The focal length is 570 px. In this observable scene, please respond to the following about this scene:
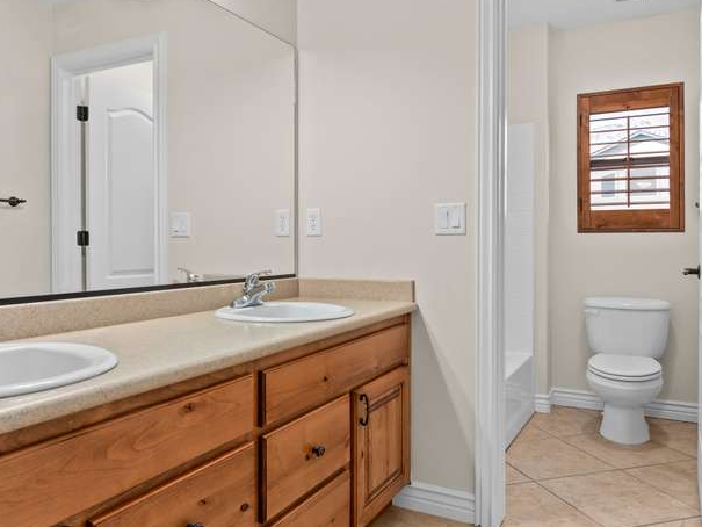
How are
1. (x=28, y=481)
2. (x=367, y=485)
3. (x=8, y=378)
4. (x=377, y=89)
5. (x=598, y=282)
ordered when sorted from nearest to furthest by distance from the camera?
(x=28, y=481) < (x=8, y=378) < (x=367, y=485) < (x=377, y=89) < (x=598, y=282)

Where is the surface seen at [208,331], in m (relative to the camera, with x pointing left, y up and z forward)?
(0.38, -0.18, 1.51)

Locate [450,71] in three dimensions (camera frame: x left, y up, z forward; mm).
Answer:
(-365, 707, 2066)

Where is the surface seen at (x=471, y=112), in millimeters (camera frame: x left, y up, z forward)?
(-433, 548, 2035)

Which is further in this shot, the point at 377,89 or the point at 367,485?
the point at 377,89

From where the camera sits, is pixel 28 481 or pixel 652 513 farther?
pixel 652 513

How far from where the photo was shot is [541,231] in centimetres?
347

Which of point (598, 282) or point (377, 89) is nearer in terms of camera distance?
point (377, 89)

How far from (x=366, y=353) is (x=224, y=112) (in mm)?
1063

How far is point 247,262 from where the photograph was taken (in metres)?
2.23

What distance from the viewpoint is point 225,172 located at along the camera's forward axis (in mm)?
2143

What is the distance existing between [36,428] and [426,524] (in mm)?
1612

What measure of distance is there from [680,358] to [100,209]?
313 centimetres

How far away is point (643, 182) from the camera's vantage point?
335 centimetres

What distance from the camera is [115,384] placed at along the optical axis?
94cm

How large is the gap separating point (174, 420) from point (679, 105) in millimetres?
3298

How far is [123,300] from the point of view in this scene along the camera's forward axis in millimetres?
1665

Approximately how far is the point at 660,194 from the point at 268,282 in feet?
8.13

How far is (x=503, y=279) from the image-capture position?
6.85ft

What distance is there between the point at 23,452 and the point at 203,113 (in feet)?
4.87

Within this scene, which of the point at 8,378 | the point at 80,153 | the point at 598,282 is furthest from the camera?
the point at 598,282

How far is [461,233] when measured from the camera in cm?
207

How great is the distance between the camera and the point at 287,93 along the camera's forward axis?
2.35m
